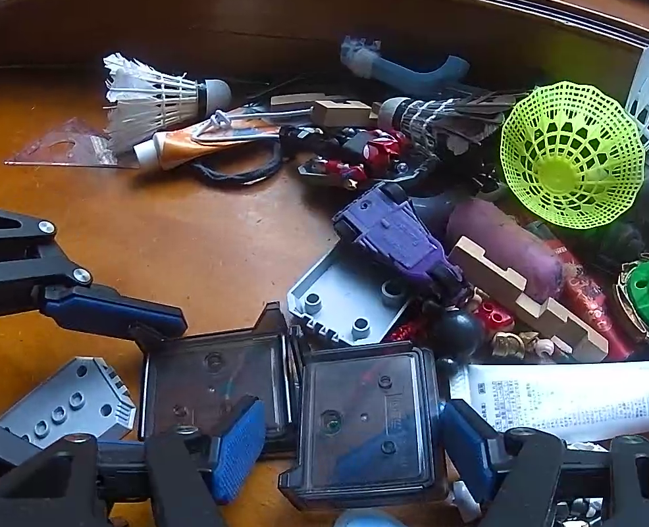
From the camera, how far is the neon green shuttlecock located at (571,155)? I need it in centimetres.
Its depth is about 18.0 centimetres.
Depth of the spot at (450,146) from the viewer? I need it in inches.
The camera is 7.9 inches from the spot at (450,146).
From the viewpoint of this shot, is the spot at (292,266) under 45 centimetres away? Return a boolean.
True
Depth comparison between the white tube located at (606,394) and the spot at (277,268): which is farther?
It's the spot at (277,268).
